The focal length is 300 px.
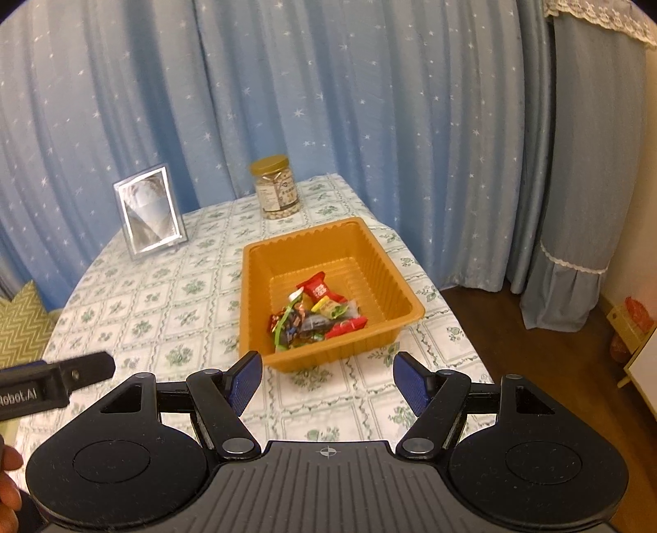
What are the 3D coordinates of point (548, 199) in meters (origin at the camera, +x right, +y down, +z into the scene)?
(0.928, -0.354, 1.010)

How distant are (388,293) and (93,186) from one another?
104.7 centimetres

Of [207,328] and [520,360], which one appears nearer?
[207,328]

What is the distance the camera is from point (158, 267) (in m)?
0.654

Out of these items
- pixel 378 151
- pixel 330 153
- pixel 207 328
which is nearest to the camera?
pixel 207 328

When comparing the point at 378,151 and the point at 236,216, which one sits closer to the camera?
the point at 236,216

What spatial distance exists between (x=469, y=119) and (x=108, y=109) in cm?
129.3

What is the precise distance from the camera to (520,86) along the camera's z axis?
0.809 metres

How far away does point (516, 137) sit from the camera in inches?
37.17

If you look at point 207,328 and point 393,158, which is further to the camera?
point 393,158

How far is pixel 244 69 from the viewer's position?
29.57 inches

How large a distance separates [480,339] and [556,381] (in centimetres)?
42.0

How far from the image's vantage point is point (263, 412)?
33.9cm

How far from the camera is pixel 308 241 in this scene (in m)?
0.535

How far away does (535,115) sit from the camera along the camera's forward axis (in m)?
0.873

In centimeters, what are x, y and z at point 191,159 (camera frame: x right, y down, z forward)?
(-41.7, -38.2, 82.2)

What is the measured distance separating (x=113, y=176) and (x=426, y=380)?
1.110 m

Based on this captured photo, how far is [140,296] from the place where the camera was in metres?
0.575

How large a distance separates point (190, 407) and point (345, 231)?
48.0cm

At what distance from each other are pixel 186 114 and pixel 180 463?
0.946 metres

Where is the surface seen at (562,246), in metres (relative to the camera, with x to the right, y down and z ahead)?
(0.944, -0.150, 0.963)

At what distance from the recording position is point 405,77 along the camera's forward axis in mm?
795

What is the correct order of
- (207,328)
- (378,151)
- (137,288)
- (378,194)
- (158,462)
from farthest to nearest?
(378,194), (378,151), (137,288), (207,328), (158,462)
